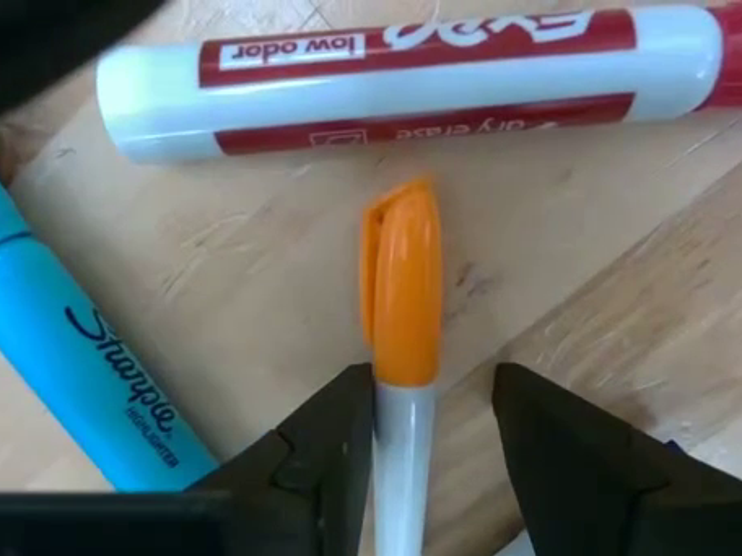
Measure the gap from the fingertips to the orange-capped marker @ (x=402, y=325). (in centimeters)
2.5 cm

